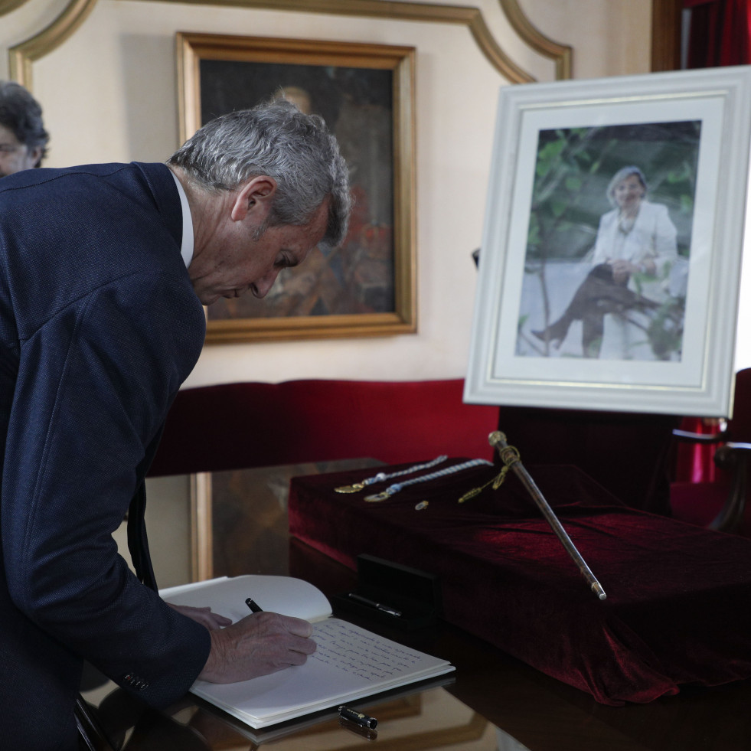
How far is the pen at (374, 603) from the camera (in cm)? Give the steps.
Edges: (347, 594), (401, 616)
Physical size across the line of sight ≈ 10.1 cm
Apparent size = √((401 - 347)² + (616 - 594)²) = 58 px
Focal length ≈ 870 px
Distance from the camera = focal length · physical size / apparent size = 870 · 10.1 / 58 = 151.5 cm
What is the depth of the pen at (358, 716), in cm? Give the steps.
Edges: (338, 710), (377, 726)
Physical size across the line of sight ≈ 5.4 cm
Apparent size = √((377 - 338)² + (726 - 710)²) = 42 px
Distance from the camera = focal length · physical size / apparent size = 870 · 5.4 / 42 = 111.9 cm
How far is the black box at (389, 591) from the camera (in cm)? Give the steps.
Edges: (356, 582), (440, 609)
Physical size across the line of sight ≈ 15.4 cm
Apparent size = √((440 - 356)² + (609 - 582)²) = 88 px
Distance from the camera = focal length · physical size / apparent size = 870 · 15.4 / 88 = 152.2 cm
